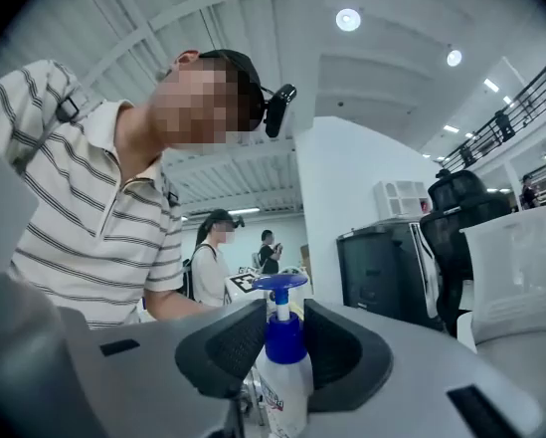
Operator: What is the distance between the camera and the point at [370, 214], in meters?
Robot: 2.104
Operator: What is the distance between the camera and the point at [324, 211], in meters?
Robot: 1.447
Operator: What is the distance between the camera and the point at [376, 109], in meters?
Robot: 3.862
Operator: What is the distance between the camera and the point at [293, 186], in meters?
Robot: 3.640
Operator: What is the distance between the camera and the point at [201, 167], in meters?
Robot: 2.428
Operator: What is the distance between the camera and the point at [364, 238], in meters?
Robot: 0.990
